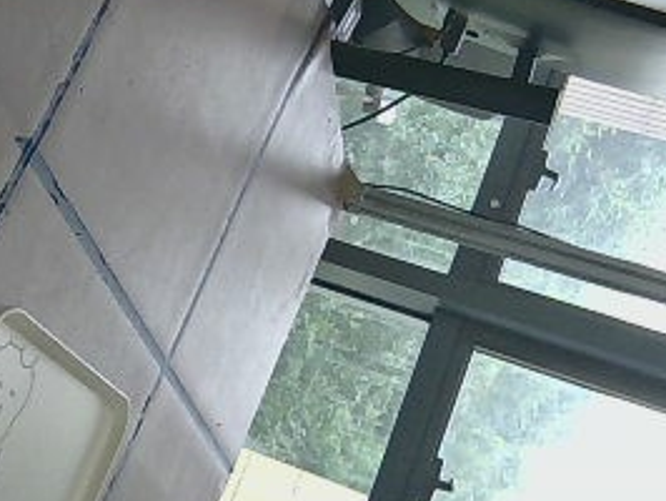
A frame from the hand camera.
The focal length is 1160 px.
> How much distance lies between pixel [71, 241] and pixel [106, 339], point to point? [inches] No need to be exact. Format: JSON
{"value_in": 5}
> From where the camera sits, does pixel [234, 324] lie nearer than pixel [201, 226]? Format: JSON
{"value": false}
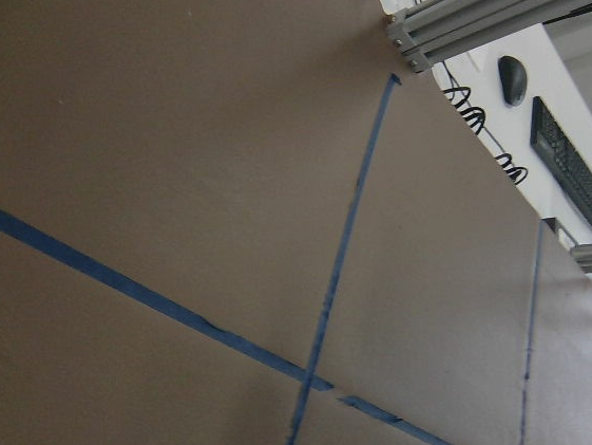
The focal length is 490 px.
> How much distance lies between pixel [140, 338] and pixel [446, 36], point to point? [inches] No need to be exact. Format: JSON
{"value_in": 17}
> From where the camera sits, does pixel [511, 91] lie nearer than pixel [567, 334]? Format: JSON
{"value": false}
